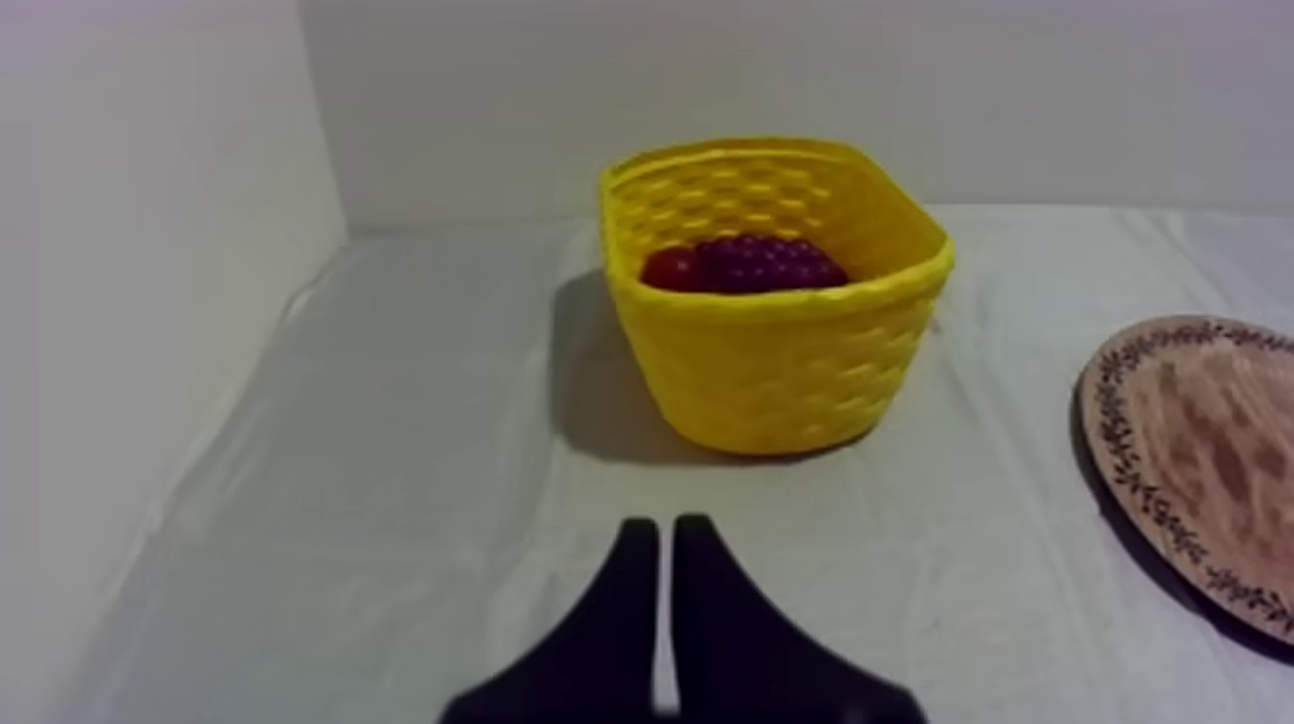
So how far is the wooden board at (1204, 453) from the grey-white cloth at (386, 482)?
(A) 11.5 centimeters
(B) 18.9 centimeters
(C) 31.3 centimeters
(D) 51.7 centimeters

(D) 51.7 centimeters

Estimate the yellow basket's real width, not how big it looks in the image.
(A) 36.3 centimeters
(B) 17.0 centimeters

(B) 17.0 centimeters

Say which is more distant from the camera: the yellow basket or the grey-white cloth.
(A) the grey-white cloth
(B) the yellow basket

(A) the grey-white cloth

